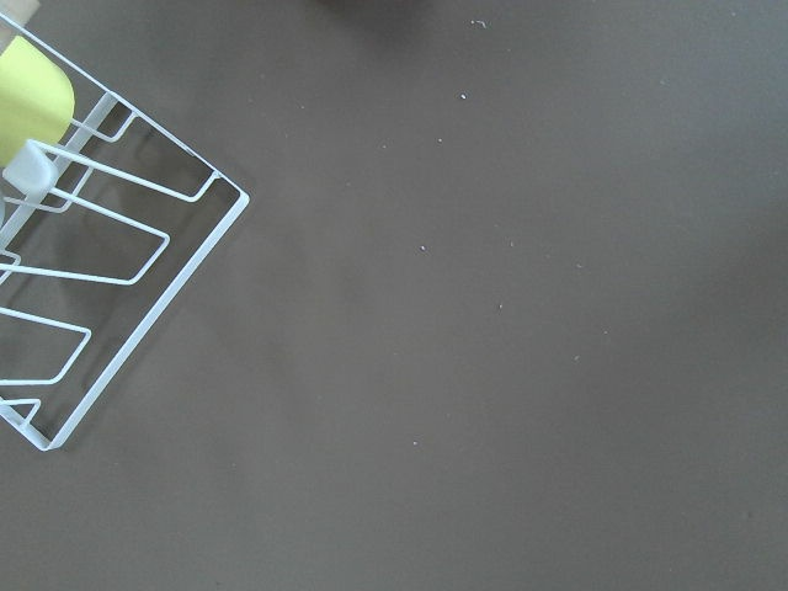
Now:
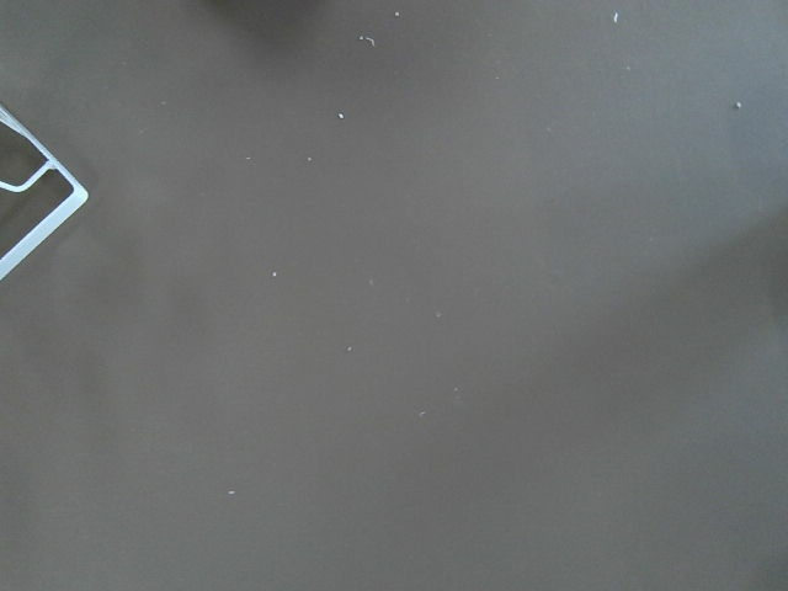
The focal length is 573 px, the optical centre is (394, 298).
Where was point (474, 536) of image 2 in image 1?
[637, 464]
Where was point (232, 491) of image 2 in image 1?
[416, 442]
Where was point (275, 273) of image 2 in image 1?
[423, 247]
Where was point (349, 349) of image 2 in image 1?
[498, 307]
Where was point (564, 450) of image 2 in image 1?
[713, 378]
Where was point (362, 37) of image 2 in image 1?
[473, 21]
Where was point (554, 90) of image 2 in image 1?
[662, 43]
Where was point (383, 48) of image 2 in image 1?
[494, 28]
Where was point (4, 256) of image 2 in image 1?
[187, 260]
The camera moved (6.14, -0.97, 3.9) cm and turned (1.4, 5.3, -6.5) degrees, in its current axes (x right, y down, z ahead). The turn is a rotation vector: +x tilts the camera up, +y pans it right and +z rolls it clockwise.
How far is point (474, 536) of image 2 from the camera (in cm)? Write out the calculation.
Same point in image 1: (637, 464)
Lens distortion: small
Without the rotation = (637, 464) rotated by (-1.4, -5.3, 6.5) degrees = (558, 497)
Disparity in x = 558 - 474 = 84 px
Pixels from centre = 558 - 394 = 164 px
Depth = (focal length × move right - pixels from centre × move ahead) / disparity = (573 × 6.14 - 164 × 3.9) / 84 = (3518.22 - 639.6) / 84 = 2878.62 / 84 = 34.3 cm
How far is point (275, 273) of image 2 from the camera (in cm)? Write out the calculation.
Same point in image 1: (423, 247)
Lens distortion: small
Without the rotation = (423, 247) rotated by (-1.4, -5.3, 6.5) degrees = (375, 262)
Disparity in x = 375 - 275 = 100 px
Pixels from centre = 375 - 394 = -19 px
Depth = (focal length × move right - pixels from centre × move ahead) / disparity = (573 × 6.14 - (-19) × 3.9) / 100 = (3518.22 - (-74.1)) / 100 = 3592.32 / 100 = 35.9 cm
